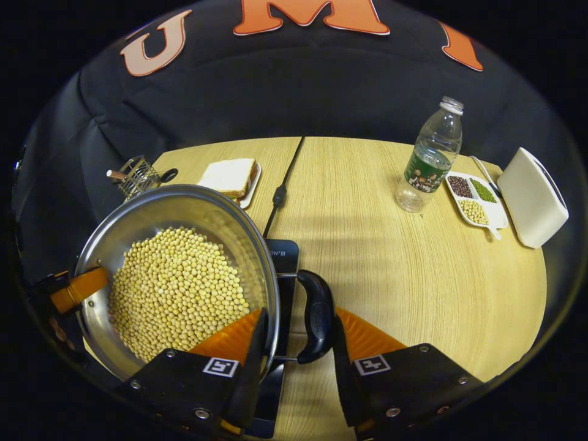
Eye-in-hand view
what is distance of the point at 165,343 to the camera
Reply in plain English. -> I'd say 0.128 m.
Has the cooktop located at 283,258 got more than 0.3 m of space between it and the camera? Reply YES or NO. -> NO
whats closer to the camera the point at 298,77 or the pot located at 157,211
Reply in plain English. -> Closer: the pot located at 157,211
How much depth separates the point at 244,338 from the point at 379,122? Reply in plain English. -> 0.273 m, approximately.
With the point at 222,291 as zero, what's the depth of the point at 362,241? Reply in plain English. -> Around 0.054 m deeper.
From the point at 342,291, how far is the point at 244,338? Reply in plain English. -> Around 0.132 m.
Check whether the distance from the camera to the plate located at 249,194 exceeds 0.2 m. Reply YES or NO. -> YES
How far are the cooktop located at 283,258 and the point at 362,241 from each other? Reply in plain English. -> Approximately 0.098 m.
